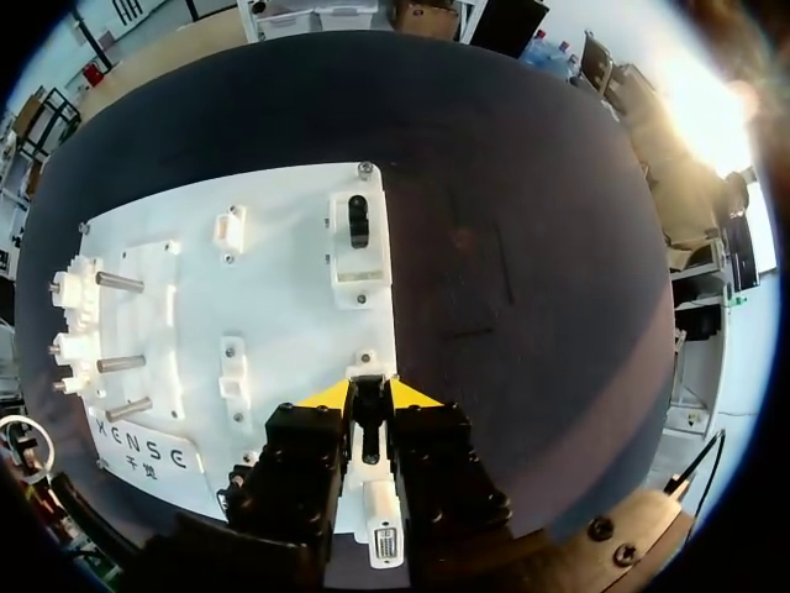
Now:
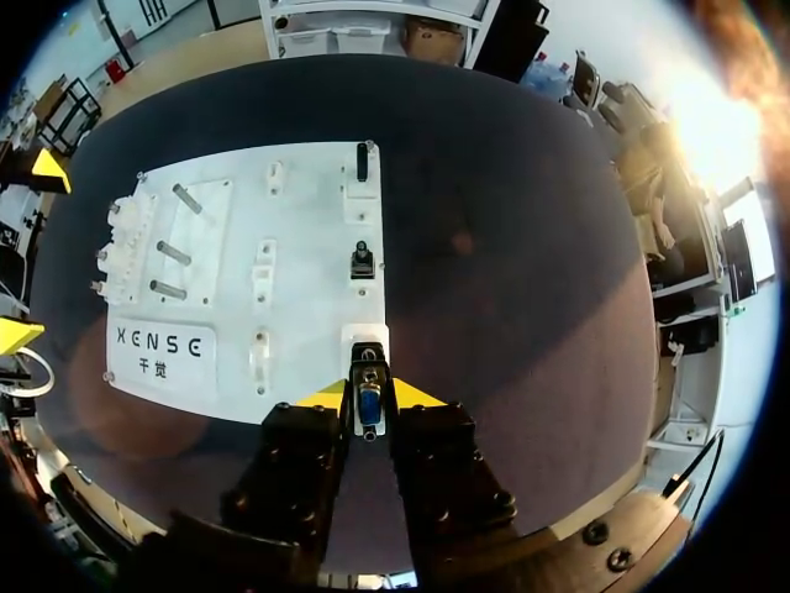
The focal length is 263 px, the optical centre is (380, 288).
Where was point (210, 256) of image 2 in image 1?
[166, 355]
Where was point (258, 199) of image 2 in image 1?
[212, 269]
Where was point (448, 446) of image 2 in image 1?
on the gripper
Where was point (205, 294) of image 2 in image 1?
[172, 406]
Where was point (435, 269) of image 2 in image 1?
[465, 364]
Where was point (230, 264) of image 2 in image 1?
[191, 368]
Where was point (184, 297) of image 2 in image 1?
[150, 405]
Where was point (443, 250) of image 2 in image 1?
[477, 334]
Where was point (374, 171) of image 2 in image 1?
[377, 223]
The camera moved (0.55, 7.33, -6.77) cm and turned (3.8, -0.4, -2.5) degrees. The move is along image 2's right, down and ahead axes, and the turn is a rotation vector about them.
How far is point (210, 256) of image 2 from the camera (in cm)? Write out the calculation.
Same point in image 1: (166, 355)
Lens distortion: too large to triangulate
Depth ≈ 18.9 cm
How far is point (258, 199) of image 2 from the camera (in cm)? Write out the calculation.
Same point in image 1: (212, 269)
Lens distortion: too large to triangulate
Depth ≈ 20.6 cm
